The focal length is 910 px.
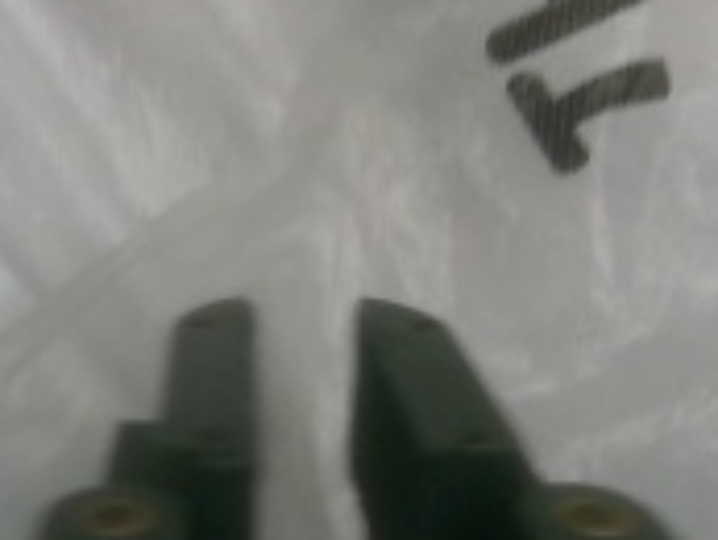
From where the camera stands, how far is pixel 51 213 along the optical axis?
4.69 inches

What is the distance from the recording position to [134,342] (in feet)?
0.376

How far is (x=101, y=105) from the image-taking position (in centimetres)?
12.9

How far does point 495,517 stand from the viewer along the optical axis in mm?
77

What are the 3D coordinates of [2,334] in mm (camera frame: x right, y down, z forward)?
(-46, 8, 110)

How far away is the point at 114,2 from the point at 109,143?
25mm

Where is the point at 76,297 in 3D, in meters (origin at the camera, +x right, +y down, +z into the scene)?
(-0.037, 0.004, 0.115)

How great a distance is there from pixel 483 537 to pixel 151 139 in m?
0.077

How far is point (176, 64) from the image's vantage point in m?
0.135

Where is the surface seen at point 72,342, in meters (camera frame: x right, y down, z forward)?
(-0.037, 0.009, 0.113)

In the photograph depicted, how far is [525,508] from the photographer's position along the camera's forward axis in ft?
0.242

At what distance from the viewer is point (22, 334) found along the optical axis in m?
0.111

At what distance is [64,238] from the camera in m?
0.118

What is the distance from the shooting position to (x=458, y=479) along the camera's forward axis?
7.7 cm
